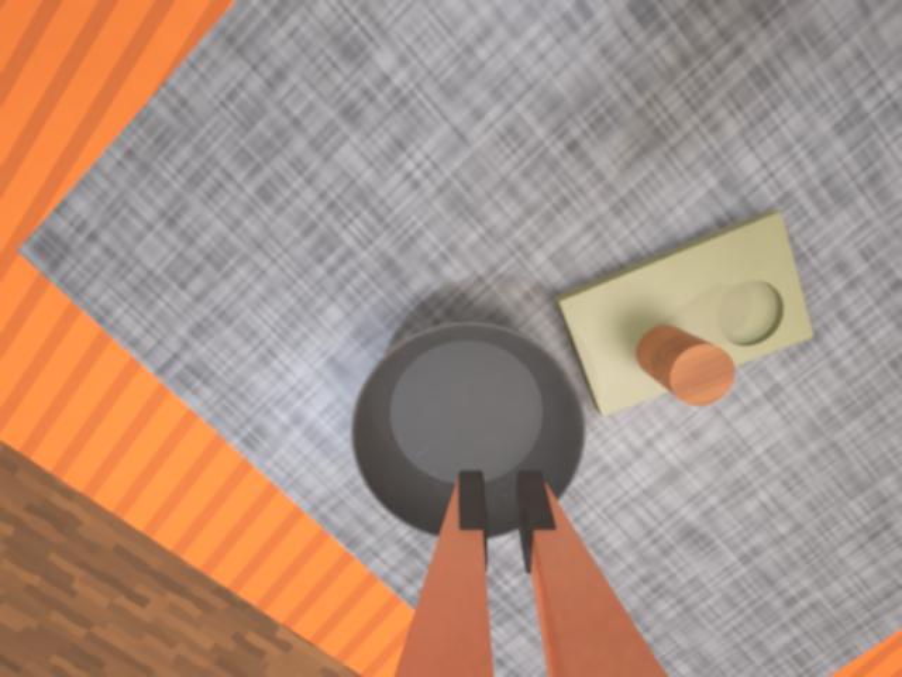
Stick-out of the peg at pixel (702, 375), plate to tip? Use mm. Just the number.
41

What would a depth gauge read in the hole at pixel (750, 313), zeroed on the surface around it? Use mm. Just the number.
5

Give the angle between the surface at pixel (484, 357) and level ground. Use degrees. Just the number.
0

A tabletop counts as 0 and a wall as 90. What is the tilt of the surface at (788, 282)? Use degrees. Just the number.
0

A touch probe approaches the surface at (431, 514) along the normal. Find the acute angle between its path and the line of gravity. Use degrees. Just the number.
69

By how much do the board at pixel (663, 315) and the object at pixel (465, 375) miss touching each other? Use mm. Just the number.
15

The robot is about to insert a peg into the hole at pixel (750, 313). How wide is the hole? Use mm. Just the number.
34

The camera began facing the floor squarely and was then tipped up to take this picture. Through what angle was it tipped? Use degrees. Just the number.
13

